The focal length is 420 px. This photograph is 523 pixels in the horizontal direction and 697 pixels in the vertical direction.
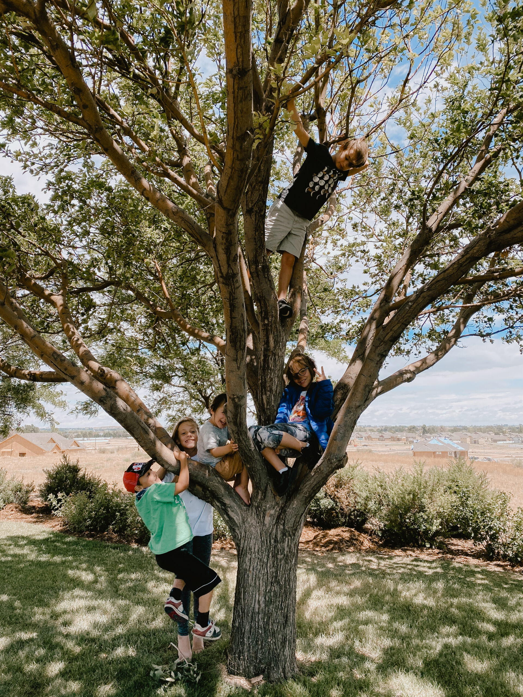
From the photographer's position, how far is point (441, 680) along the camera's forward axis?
369 centimetres

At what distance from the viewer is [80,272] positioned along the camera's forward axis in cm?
585

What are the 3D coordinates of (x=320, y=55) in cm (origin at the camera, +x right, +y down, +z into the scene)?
(44, -217, 309)

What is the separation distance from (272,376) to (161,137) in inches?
112

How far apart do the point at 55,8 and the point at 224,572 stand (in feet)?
25.6

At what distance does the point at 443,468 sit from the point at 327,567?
490 centimetres

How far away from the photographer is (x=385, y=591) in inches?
256

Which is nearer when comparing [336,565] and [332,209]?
[332,209]

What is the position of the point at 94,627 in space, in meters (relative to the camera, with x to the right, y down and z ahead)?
(-1.86, 3.10, 4.63)

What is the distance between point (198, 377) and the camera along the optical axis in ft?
33.4

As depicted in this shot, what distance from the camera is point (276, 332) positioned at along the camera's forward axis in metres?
4.21

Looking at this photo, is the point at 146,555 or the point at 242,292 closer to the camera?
the point at 242,292

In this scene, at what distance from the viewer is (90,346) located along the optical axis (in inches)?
365

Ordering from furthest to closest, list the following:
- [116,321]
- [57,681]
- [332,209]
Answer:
1. [116,321]
2. [332,209]
3. [57,681]

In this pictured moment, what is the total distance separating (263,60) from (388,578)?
8.22 metres

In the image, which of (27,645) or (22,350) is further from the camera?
(22,350)

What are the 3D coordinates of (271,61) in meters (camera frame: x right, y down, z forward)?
(0.08, -2.31, 3.35)

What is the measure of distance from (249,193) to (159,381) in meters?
9.30

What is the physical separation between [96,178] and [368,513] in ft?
32.9

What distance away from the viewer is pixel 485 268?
250 inches

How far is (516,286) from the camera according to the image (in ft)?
17.7

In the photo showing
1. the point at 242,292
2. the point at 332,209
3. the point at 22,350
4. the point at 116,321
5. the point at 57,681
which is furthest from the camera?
the point at 22,350

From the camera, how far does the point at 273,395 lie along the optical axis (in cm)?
426
